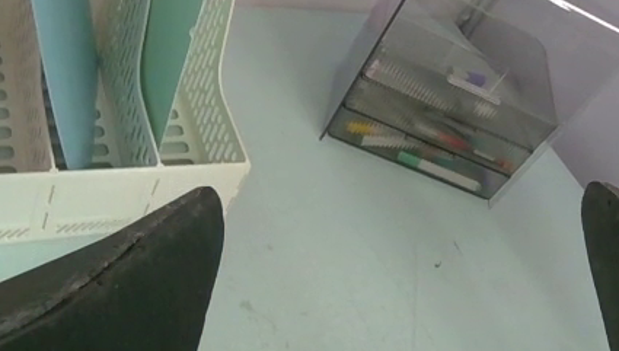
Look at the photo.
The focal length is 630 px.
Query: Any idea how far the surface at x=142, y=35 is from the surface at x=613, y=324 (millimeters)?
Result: roughly 537 mm
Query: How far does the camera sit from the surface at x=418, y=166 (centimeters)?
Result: Depth: 80.3 cm.
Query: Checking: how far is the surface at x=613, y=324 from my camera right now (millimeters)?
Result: The camera is 122 mm from the surface at x=613, y=324.
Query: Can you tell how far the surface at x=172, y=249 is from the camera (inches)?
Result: The depth is 4.9 in.
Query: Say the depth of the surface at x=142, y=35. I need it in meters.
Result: 0.589 m from the camera.
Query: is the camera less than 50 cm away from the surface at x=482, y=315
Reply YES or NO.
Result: NO
